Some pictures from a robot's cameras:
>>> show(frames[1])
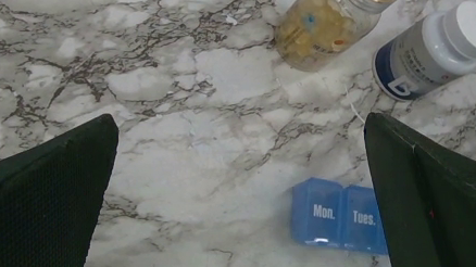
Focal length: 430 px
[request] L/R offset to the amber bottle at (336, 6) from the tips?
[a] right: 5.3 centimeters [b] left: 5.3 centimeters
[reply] [a]
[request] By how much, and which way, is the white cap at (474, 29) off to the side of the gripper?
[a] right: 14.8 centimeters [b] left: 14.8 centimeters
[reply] [a]
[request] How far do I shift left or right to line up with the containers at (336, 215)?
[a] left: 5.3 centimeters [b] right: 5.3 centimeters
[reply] [b]
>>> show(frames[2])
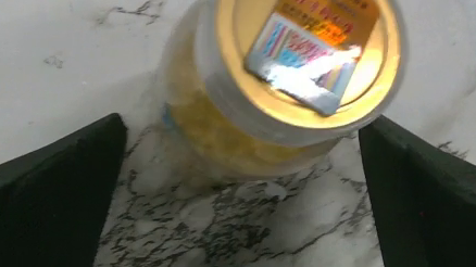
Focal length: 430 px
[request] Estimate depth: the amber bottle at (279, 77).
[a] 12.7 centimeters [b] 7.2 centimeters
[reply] [b]
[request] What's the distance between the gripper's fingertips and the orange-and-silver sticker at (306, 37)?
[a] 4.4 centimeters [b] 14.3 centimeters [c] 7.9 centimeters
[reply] [c]
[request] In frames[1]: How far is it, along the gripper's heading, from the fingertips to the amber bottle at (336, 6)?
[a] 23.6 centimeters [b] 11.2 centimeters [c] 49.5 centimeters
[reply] [b]
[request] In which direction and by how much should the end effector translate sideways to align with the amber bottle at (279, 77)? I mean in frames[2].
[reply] right: 1.0 centimeters
